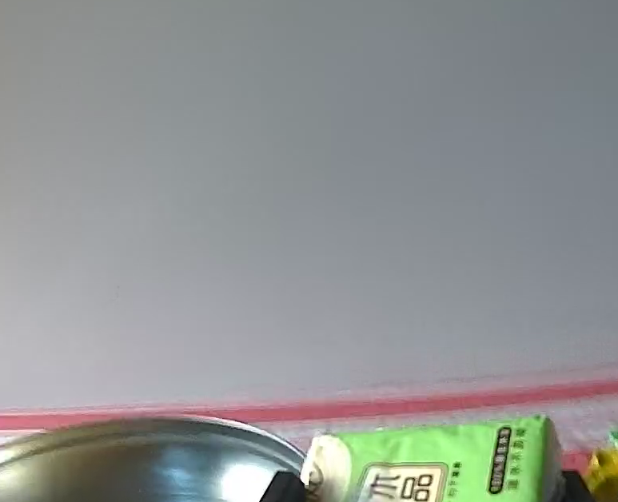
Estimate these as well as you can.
| depth difference (the spot at column 107, row 294 farther than the round metal tin at column 63, row 496) (centimetres) | 26.3 |
| camera-to-spot at column 109, row 232 distance (centimetres) | 53.1 |
| depth to the spot at column 477, row 199 (centimetres) | 53.3 |
| point-to-point distance the round metal tin at column 63, row 496–the spot at column 477, row 199 (centimetres) | 49.4 |
